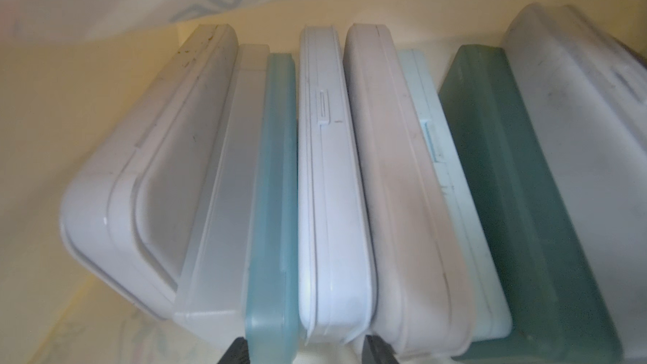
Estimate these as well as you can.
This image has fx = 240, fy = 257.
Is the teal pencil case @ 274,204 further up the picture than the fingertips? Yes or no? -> yes
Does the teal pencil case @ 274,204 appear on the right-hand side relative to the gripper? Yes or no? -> no
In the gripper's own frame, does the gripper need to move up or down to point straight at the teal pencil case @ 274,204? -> up
